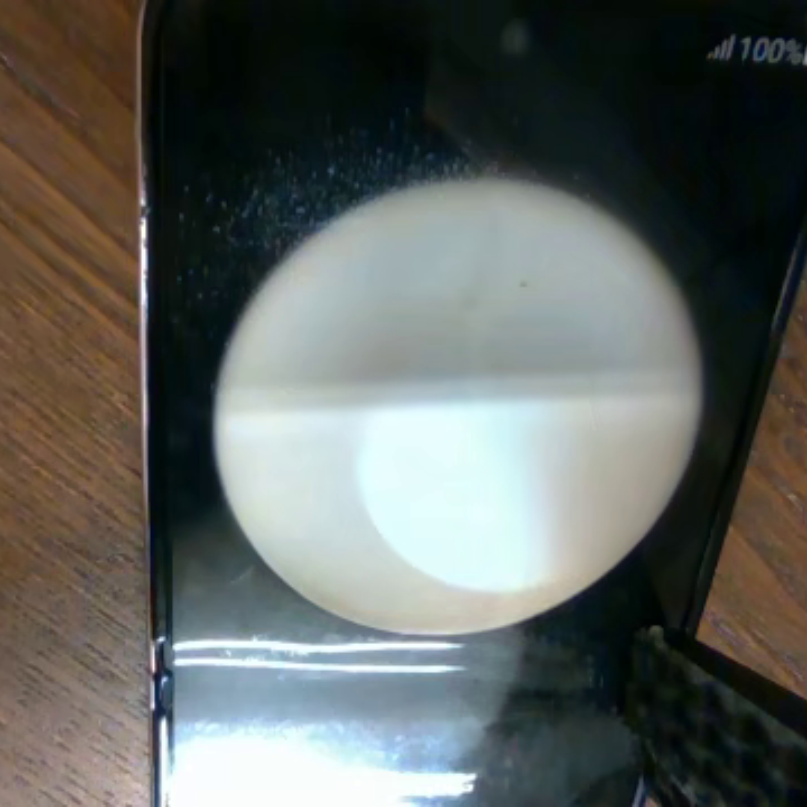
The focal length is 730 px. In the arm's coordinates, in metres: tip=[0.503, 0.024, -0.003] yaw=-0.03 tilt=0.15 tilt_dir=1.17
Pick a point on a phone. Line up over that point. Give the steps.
Phone: pixel (657, 108)
Going straight down, the gripper lands at: (297, 648)
Offset right in the picture ≈ 0.039 m
Offset up in the picture ≈ 0.068 m
Picture right, in the arm's axes = (cos(yaw), sin(yaw)) = (cos(-0.03), sin(-0.03)) = (1.000, -0.030)
Picture up, in the arm's axes = (-sin(yaw), cos(yaw)) = (0.030, 1.000)
Move = offset right * picture right + offset up * picture up = 0.039 * (1.000, -0.030) + 0.068 * (0.030, 1.000) = (0.041, 0.067) m
New position = tip + move = (0.503, 0.024) + (0.041, 0.067) = (0.544, 0.091) m
Length of the move = sqrt(0.041^2 + 0.067^2) = 0.079 m
Lined up to begin with (within 0.02 m)? 0.079 >= 0.02, so no
